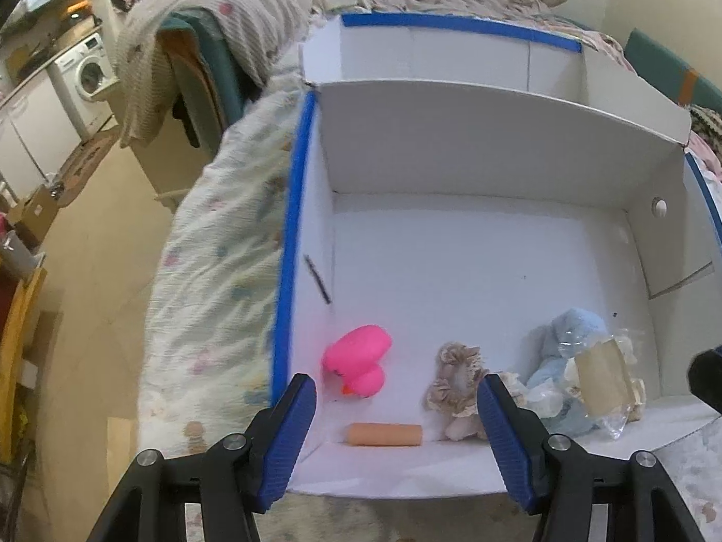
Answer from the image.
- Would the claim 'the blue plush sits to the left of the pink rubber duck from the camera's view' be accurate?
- no
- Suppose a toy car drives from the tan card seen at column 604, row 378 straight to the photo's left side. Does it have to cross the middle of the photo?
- yes
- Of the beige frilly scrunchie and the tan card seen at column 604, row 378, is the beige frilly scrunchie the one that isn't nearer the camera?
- yes
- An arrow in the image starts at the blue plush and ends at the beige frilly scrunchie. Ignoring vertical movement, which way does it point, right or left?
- left
